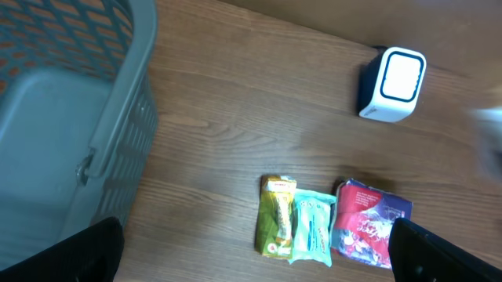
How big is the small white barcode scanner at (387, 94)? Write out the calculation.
Real size ≈ 13.8 cm
Edges: (381, 120), (399, 48)
Size in the image = sqrt((399 - 381)^2 + (120 - 48)^2) = 74 px
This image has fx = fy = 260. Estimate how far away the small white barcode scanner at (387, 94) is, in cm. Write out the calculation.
Distance from the camera = focal length * real size / size in the image = 260 * 13.8 / 74 = 48.5 cm
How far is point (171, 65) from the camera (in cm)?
48.0
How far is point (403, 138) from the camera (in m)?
0.528
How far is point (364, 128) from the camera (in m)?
0.518
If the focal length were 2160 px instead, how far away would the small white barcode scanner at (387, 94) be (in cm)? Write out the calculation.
Distance from the camera = focal length * real size / size in the image = 2160 * 13.8 / 74 = 402.8 cm
